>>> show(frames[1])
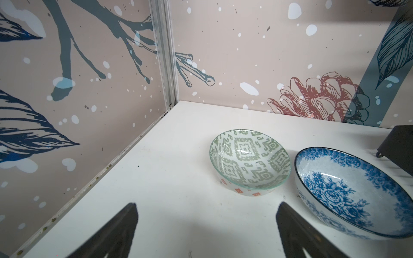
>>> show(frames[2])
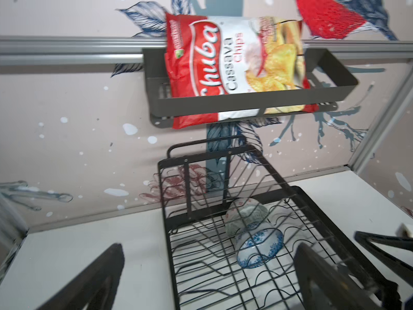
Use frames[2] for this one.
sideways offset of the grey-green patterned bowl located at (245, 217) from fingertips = right 9.3cm
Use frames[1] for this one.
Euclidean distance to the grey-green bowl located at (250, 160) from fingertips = 20.3cm
